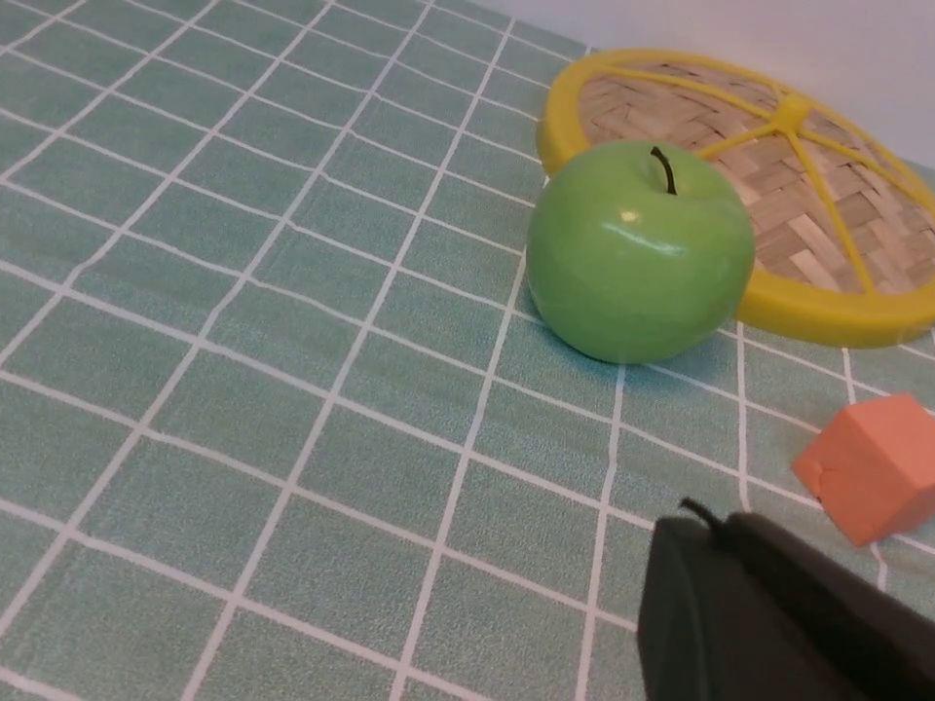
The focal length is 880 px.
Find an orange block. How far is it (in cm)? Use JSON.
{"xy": [883, 468], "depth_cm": 28.8}
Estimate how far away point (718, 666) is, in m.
0.085
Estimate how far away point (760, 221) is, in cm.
38.6
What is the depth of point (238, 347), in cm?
29.0
